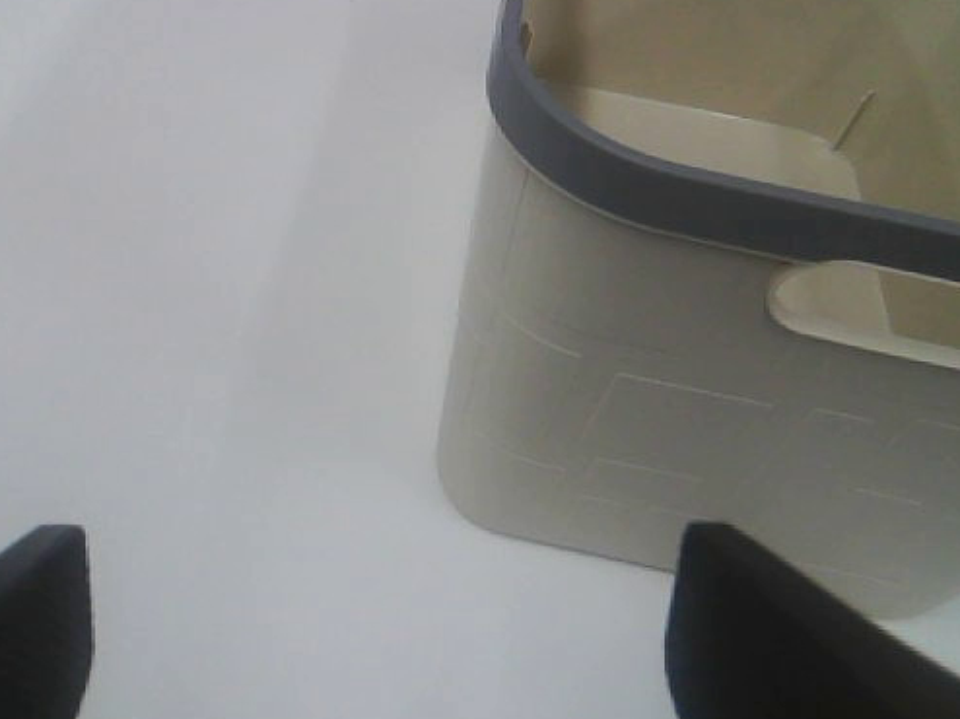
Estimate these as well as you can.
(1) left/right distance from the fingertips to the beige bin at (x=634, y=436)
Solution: 8.7 cm to the right
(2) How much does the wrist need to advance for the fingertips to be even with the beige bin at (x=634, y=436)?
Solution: approximately 18.4 cm
